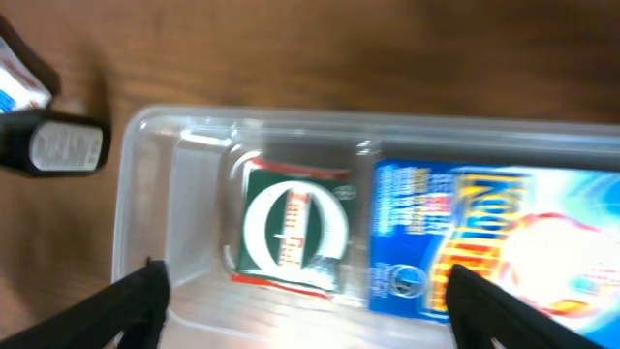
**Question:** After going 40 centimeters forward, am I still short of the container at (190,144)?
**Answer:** no

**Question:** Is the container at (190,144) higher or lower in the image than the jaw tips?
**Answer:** higher

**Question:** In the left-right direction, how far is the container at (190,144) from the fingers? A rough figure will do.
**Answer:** 10 centimeters left

